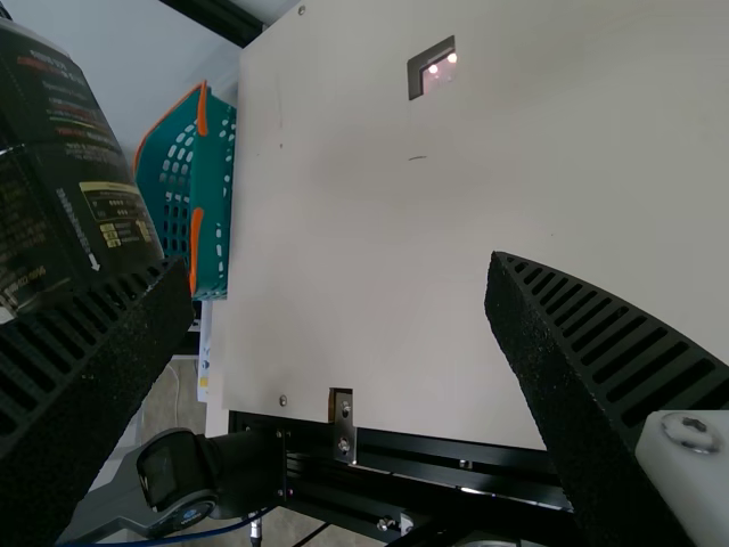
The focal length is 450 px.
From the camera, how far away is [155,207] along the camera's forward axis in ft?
3.00

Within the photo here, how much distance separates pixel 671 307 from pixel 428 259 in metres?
0.21

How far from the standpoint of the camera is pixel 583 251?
0.35m

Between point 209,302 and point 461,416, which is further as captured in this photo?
point 209,302

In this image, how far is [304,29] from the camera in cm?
65.3

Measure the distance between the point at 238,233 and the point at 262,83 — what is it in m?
0.24

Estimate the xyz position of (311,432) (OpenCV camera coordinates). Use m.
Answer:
(-0.065, 0.193, 0.541)

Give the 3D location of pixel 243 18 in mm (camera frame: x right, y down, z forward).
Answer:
(-202, -419, 731)

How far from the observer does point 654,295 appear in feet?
1.04

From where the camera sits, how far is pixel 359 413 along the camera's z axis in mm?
489

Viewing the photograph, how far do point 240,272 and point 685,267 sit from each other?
22.20 inches

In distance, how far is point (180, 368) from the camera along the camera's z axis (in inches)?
90.42

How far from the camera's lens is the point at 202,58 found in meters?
0.86

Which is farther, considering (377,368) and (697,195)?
(377,368)

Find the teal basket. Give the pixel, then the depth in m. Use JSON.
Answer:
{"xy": [214, 172], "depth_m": 0.722}

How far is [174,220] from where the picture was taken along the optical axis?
3.042ft

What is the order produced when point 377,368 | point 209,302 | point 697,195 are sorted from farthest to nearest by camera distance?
1. point 209,302
2. point 377,368
3. point 697,195

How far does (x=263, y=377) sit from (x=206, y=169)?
0.34 meters
